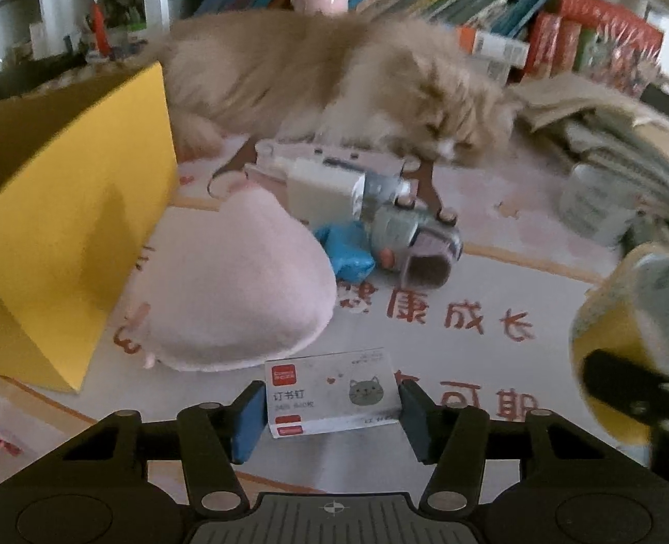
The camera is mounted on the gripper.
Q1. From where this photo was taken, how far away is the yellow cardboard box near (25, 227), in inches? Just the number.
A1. 5.3

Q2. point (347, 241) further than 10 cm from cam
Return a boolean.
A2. True

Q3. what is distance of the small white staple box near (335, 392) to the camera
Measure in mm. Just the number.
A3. 136

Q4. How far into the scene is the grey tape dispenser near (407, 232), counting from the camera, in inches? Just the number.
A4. 9.3

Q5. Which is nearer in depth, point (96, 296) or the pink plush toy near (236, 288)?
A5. pink plush toy near (236, 288)

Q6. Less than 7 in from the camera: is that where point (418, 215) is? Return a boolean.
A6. False

